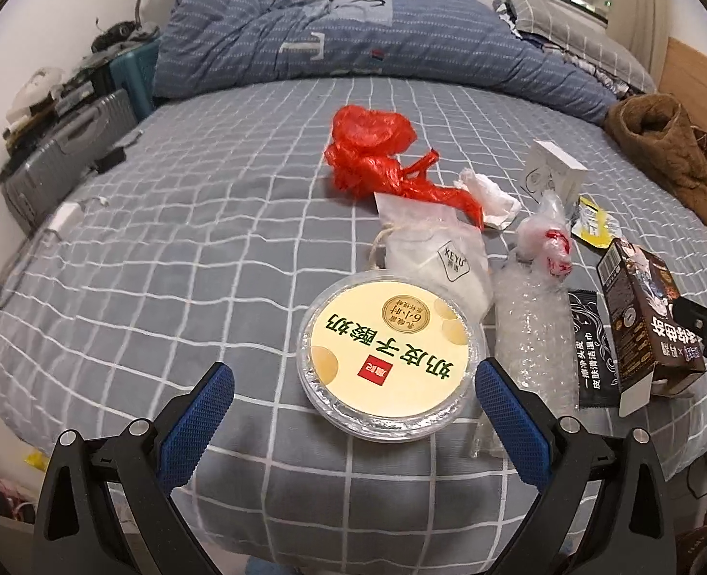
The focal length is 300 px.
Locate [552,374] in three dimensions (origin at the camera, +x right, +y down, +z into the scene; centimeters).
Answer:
(12.5, 5.5, 15.1)

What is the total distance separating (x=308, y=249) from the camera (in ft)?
0.833

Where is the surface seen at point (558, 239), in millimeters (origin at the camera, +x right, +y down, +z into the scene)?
(170, -40, 203)

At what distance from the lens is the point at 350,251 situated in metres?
0.252

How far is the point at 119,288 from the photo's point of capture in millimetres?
225

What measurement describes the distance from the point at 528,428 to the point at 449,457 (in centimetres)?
10.2

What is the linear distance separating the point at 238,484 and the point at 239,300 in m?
0.134

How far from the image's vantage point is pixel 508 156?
0.389 m

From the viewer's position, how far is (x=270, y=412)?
16.6cm

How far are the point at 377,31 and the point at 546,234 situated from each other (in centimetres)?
72.2

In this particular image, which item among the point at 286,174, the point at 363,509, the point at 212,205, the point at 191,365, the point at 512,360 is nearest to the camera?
the point at 363,509

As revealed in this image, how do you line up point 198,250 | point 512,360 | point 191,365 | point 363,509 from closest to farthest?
point 363,509 → point 512,360 → point 191,365 → point 198,250

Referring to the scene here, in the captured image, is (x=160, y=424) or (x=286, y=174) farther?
(x=286, y=174)

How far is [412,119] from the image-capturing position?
47.4cm

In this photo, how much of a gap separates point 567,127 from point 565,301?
2.274 ft

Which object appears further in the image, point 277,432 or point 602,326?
point 602,326

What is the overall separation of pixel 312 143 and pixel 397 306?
34.7cm

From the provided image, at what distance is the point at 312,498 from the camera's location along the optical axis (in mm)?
137

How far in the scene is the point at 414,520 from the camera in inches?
5.14

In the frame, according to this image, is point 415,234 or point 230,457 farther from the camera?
point 415,234

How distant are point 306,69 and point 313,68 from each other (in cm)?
2.1

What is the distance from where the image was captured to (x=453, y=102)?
56.3cm

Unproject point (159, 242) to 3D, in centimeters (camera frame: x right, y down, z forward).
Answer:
(-20.7, -4.7, 26.7)
